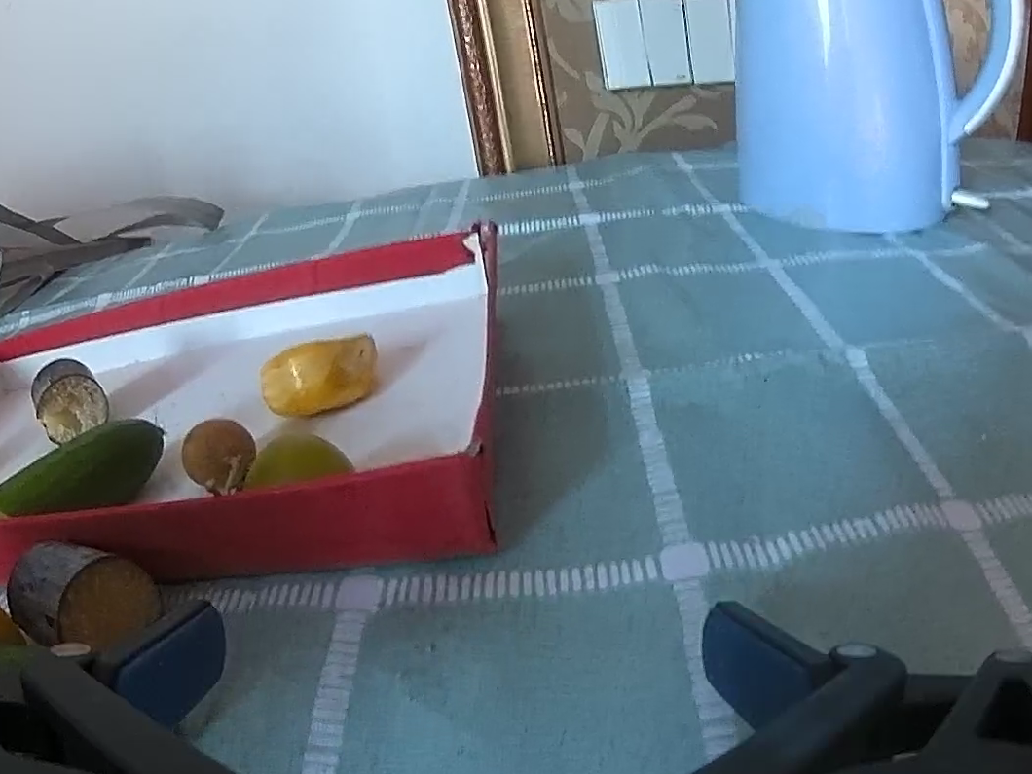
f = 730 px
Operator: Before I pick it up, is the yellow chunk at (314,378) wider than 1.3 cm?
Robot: yes
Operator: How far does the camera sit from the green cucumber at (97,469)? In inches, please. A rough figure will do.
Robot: Approximately 9 in.
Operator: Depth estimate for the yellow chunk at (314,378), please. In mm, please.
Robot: Estimated at 274 mm.
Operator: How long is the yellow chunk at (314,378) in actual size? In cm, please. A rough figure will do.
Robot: It comes to about 5 cm.
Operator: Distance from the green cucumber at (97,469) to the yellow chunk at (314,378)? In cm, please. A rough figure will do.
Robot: The distance is about 9 cm.
